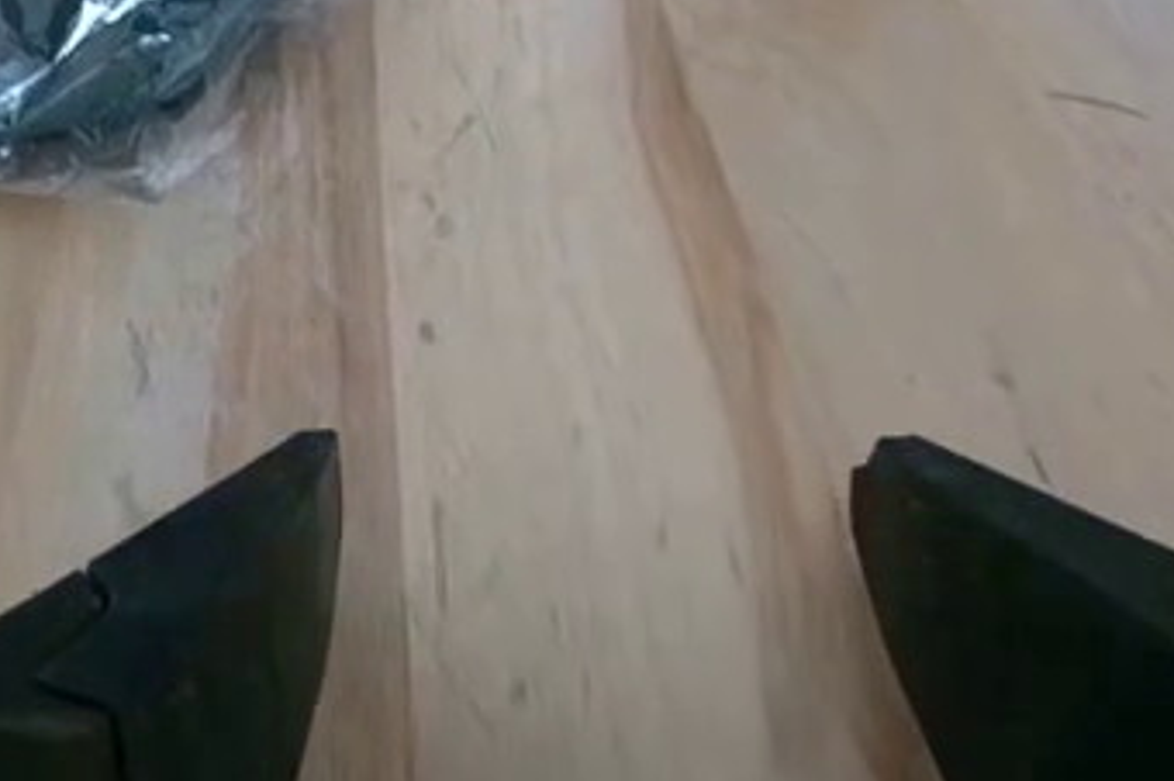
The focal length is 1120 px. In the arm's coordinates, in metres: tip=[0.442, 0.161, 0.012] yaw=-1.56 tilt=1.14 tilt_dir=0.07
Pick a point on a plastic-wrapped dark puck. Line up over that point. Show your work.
Plastic-wrapped dark puck: at (18, 1)
Going straight down, the gripper lands at: (598, 544)
Error right in the image ≈ -0.085 m
Error up in the image ≈ 0.094 m
Image right, in the arm's axes = (cos(yaw), sin(yaw)) = (cos(-1.56), sin(-1.56)) = (0.011, -1.000)
Image up, in the arm's axes = (-sin(yaw), cos(yaw)) = (1.000, 0.011)
Move = error right · image right + error up · image up = -0.085 · (0.011, -1.000) + 0.094 · (1.000, 0.011) = (0.093, 0.086) m
Goal = tip + move = (0.442, 0.161) + (0.093, 0.086) = (0.535, 0.247) m
Distance to move = √(0.093² + 0.086²) = 0.127 m
Lined up to begin with (within 0.02 m)? 0.127 ≥ 0.02, so no
